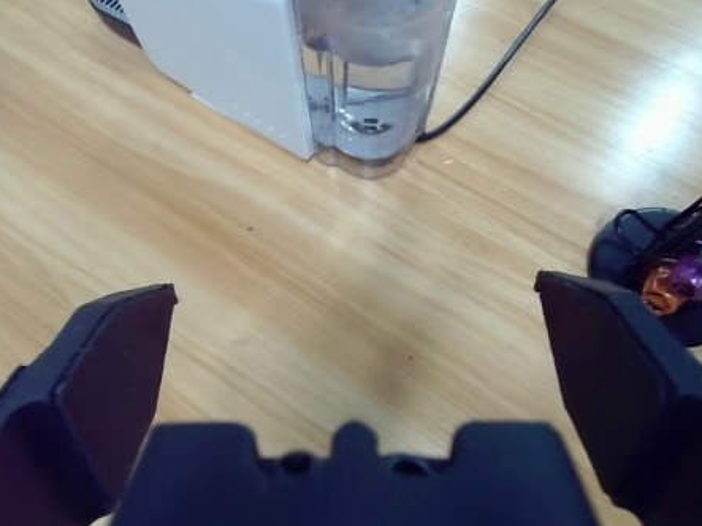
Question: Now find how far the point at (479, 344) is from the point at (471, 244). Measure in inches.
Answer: Roughly 3.1 inches

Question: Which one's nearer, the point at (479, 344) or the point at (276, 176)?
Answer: The point at (479, 344)

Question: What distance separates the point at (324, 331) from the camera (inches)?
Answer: Roughly 13.4 inches

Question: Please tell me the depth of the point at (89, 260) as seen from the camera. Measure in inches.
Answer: Roughly 14.4 inches

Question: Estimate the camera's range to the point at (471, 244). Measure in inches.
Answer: Roughly 14.5 inches

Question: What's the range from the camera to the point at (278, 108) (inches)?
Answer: Roughly 14.2 inches

